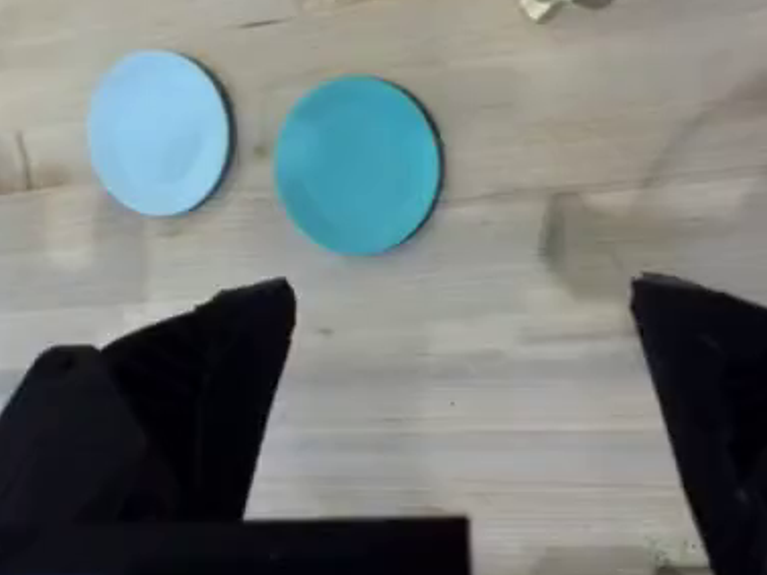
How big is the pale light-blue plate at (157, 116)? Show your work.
Physical span ≈ 11.5 cm
Opposite edges: (160, 51), (160, 216)
Span in the image = 216 - 51 = 165 px
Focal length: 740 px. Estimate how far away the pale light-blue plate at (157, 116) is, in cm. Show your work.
Distance from the camera = focal length * physical span / span in the image = 740 * 11.5 / 165 = 51.6 cm
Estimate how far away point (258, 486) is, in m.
0.534
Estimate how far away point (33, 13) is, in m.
0.548
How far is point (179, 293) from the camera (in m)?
0.537
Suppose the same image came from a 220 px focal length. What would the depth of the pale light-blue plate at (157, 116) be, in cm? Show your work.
Distance from the camera = focal length * physical span / span in the image = 220 * 11.5 / 165 = 15.3 cm
